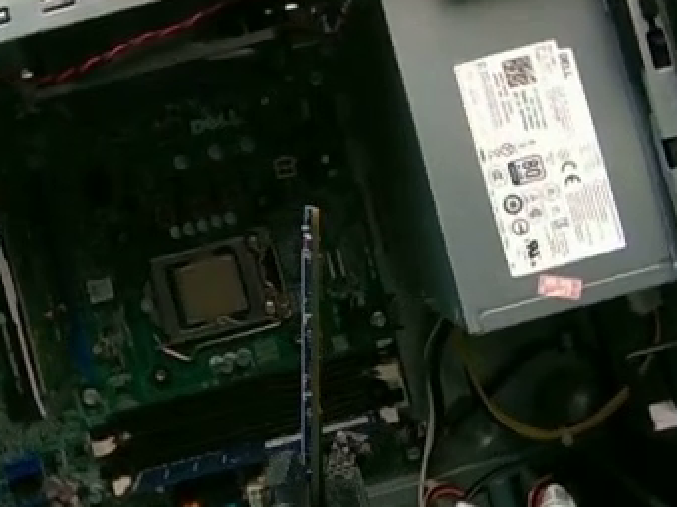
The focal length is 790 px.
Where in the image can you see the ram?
[309, 348]

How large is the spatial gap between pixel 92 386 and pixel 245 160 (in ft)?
0.471

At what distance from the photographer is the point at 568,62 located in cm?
28.1

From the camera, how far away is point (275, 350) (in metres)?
0.421

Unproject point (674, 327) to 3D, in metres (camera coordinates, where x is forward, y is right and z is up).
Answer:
(0.321, 0.129, -0.028)

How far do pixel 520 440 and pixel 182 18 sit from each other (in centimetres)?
29.9

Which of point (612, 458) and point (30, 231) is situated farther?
point (612, 458)

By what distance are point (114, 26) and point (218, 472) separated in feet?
0.784

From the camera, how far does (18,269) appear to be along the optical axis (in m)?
0.337

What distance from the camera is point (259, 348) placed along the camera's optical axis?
16.54 inches

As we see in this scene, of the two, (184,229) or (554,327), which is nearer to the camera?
(184,229)

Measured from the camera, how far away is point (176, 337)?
0.410m

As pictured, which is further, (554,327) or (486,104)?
(554,327)

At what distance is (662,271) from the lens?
11.42 inches

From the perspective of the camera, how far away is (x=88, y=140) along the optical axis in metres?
0.402

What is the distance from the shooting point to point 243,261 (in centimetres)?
41.1

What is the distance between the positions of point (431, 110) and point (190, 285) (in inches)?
7.19

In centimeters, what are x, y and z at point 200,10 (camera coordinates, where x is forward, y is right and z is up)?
(26.1, -4.7, 8.3)
